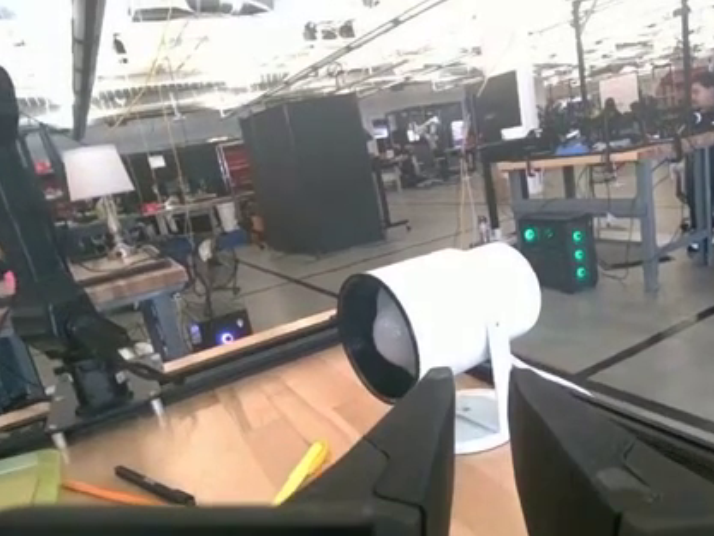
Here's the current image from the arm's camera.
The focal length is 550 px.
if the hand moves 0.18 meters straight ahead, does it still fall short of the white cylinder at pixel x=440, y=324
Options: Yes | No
Yes
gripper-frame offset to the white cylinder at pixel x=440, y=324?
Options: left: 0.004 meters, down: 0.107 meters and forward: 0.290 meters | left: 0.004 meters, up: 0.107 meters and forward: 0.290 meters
left: 0.004 meters, down: 0.107 meters and forward: 0.290 meters
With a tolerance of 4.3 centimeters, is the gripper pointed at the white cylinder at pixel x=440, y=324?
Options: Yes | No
No
